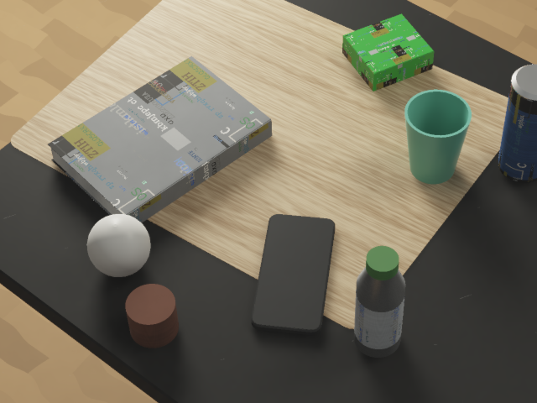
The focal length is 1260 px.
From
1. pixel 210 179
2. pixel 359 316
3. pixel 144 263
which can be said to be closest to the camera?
pixel 359 316

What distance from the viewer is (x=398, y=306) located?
117.6cm

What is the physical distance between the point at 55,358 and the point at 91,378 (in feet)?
0.258

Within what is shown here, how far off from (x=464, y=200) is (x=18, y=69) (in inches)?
61.24

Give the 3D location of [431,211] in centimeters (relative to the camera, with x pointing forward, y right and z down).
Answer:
(134.9, 17.5, 1.1)

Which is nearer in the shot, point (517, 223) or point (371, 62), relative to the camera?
point (517, 223)

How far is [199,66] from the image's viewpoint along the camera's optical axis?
4.806 ft

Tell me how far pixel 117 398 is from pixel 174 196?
2.893 ft

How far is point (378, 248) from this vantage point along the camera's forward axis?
115.5cm

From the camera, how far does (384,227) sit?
1.336 m

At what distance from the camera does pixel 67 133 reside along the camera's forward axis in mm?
1401

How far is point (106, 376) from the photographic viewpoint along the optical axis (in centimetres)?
218.8

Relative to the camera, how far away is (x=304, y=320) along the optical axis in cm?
125.2

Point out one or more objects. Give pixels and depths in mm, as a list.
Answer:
- book (160, 141): 1390 mm
- bottle (379, 304): 1163 mm

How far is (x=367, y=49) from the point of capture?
1471 mm

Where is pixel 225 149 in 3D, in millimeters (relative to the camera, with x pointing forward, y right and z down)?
(1380, -47, -57)

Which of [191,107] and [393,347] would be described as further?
[191,107]

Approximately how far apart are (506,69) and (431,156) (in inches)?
8.61
